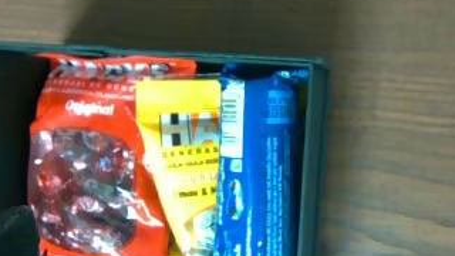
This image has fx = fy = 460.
Q1. from the fingertips, is the yellow packet located at (178, 104) under 0.1 m away
A1. No

Q2. What's the distance to the blue packet located at (260, 117) from the camera position?
A2. 0.240 m

Q3. gripper axis vs the blue packet located at (260, 117): inside 0.03 m?
A3. No

